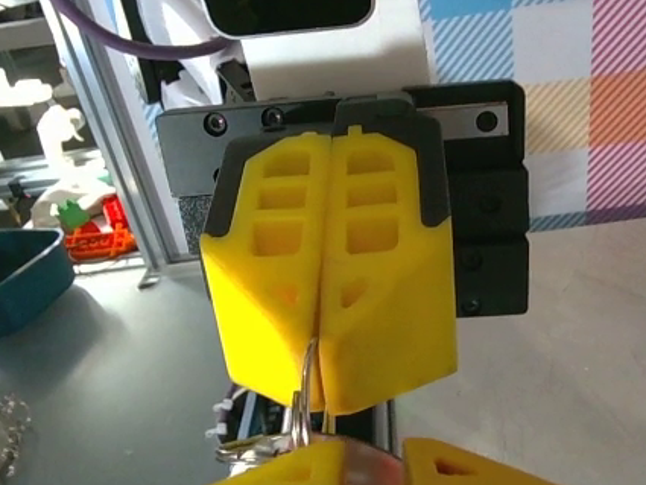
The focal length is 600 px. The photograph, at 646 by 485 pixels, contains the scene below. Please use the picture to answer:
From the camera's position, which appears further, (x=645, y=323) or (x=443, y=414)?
(x=645, y=323)

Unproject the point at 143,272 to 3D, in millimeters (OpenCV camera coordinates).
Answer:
(-233, 40, 796)

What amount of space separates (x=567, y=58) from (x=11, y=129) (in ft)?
3.452

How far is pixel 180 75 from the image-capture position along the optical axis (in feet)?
1.559

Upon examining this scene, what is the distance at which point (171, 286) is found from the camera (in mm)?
751

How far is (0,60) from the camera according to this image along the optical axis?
3.581 feet

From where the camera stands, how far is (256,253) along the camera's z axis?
0.118m

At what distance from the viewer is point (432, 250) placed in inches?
4.25

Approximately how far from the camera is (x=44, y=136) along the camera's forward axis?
1157 millimetres

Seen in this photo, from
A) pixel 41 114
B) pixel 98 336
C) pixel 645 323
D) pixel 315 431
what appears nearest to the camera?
pixel 315 431

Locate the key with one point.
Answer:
(298, 423)

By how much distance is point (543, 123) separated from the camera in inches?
27.27

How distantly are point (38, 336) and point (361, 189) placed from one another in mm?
682

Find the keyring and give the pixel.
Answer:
(306, 380)

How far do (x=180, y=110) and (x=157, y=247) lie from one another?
65.4 cm

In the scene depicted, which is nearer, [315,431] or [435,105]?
[315,431]

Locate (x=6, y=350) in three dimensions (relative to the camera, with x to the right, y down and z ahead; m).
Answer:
(-0.355, 0.122, 0.692)

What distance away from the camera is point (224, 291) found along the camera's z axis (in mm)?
114

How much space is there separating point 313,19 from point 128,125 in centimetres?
63.1
